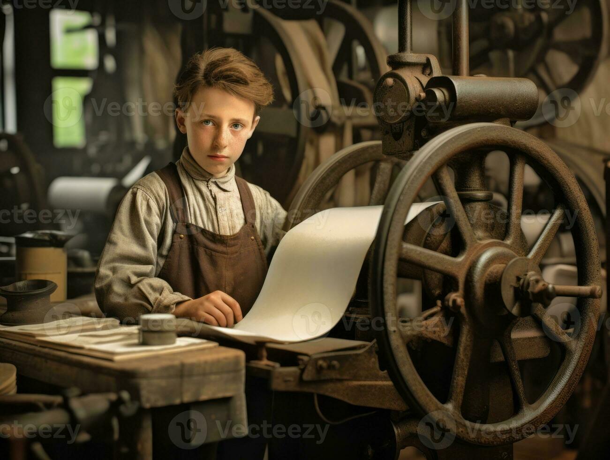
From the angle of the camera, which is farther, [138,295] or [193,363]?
[138,295]

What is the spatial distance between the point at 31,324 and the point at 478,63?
232 cm

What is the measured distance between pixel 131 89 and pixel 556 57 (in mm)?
1871

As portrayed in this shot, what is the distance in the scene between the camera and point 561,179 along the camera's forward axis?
5.23 feet

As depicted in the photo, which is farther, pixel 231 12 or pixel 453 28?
pixel 231 12

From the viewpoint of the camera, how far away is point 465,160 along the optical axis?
1.64m

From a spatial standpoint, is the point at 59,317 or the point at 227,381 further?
the point at 59,317

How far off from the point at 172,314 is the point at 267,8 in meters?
1.69

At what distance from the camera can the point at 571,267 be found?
301cm

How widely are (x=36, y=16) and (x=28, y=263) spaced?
1.03 meters

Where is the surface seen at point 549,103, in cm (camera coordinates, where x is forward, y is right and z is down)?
(322, 109, -57)

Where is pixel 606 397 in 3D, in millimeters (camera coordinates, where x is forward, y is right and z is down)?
(2264, 949, 527)

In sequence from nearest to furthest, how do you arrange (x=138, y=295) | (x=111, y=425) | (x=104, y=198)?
(x=111, y=425), (x=138, y=295), (x=104, y=198)

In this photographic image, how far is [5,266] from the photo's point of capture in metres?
2.49

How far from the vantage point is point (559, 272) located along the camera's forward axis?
2.99 metres

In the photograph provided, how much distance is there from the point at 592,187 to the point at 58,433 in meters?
2.45

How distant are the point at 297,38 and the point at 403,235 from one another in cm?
153

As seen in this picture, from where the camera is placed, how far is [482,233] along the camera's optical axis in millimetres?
1571

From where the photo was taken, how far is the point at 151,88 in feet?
9.19

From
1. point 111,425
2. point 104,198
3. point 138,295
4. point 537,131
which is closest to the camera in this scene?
point 111,425

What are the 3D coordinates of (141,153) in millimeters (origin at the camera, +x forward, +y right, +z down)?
(2814, -639, -298)

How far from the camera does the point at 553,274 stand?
3.00m

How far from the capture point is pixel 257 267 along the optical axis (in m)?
1.86
